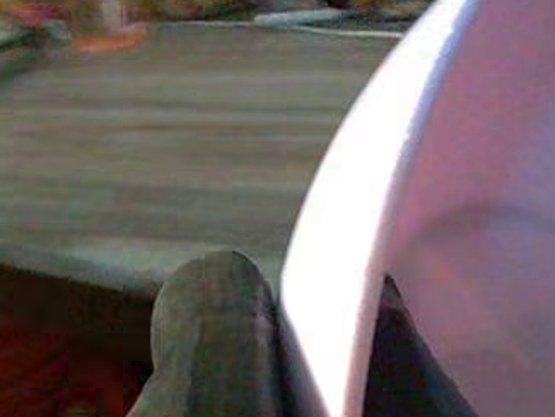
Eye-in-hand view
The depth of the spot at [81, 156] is 419 millimetres.
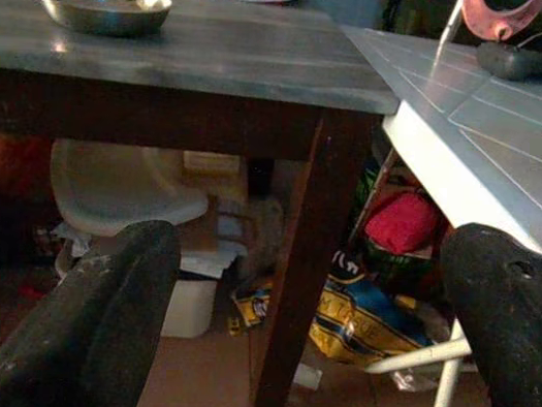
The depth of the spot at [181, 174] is 953 millimetres.
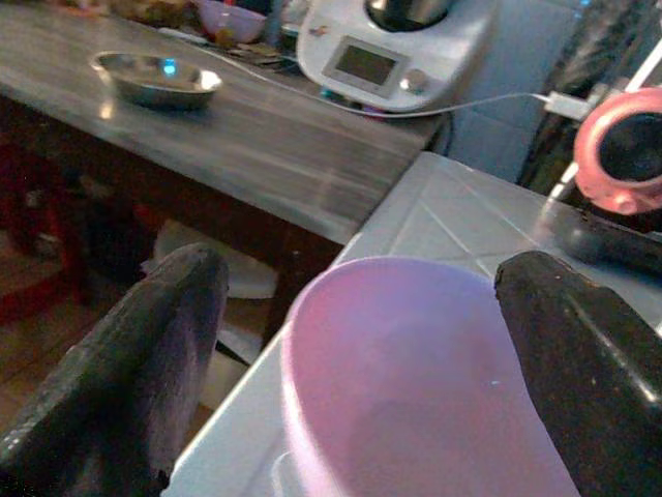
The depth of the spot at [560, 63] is 724 millimetres.
